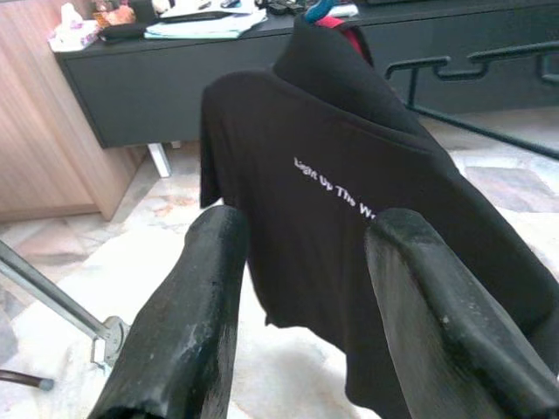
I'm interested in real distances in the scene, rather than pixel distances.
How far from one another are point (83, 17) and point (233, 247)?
4.738 feet

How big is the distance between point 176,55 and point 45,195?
64.1cm

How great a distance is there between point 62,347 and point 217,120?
830 mm

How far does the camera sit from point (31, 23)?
0.944 m

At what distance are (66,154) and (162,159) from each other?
1.165ft

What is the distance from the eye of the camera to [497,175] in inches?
49.79

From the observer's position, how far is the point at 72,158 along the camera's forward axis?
106.8 cm

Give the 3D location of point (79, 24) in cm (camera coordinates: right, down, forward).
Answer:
(-60.8, -57.2, 105.0)

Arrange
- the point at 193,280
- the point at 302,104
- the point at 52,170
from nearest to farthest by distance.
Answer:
the point at 193,280
the point at 302,104
the point at 52,170

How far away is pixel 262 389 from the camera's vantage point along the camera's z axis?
778 mm

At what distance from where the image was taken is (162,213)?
1255 millimetres

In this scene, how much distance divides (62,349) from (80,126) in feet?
2.207

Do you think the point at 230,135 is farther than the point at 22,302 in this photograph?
No

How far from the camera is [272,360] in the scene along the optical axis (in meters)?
0.826

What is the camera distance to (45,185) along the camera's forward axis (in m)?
1.129

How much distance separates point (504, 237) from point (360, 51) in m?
0.151

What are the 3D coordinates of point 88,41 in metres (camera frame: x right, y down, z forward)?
(-0.575, -0.518, 1.044)

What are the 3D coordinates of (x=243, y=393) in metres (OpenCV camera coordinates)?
(-0.080, 0.399, 0.775)

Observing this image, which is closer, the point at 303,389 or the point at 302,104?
the point at 302,104

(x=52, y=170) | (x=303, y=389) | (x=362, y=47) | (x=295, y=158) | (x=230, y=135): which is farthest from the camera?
(x=52, y=170)

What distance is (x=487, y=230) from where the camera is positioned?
0.206 meters

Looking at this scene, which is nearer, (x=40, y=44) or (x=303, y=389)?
(x=303, y=389)

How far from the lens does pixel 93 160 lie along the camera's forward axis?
1164 mm
